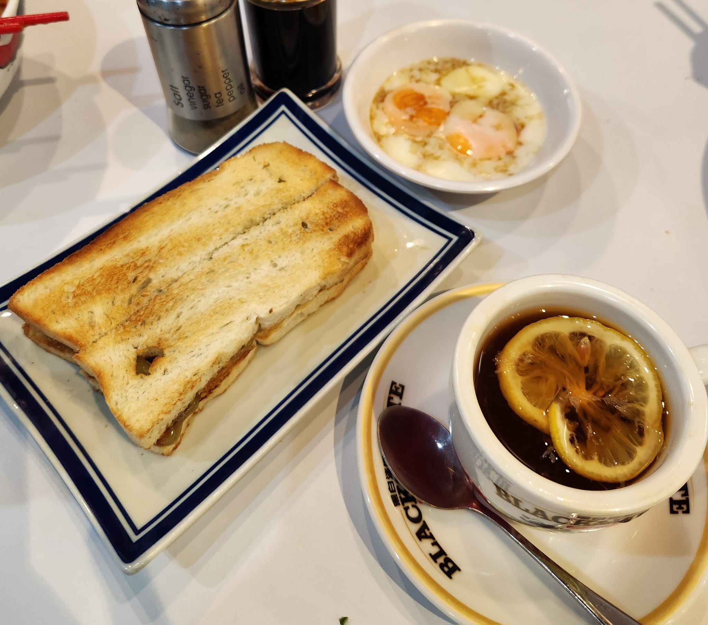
### What's the z-distance of the white bowl seen at column 476, row 49 from the camera? Reply in plain English.
I'd estimate 13.1 inches.

### What's the z-distance of the metal spoon from the camera? Reply in plain English.
I'd estimate 8.6 inches.

### What's the z-distance of the toasted bread slice seen at column 165, row 242 from the camera? Reply in plain English.
I'd estimate 10.5 inches.

### What's the z-distance of the toasted sandwich seen at column 199, row 288 from the camera? Reply in plain English.
I'd estimate 10.2 inches.

